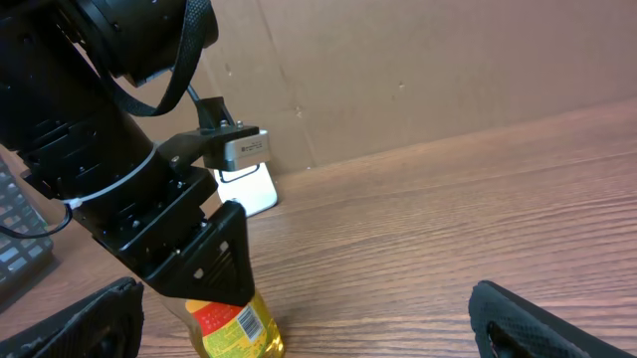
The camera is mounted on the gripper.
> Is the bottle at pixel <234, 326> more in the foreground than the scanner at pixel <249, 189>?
Yes
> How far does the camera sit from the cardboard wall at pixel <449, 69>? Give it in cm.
~53.2 centimetres
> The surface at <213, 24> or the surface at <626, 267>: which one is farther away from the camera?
The surface at <626, 267>
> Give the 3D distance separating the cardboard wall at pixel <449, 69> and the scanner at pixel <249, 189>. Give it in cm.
~38.7 centimetres
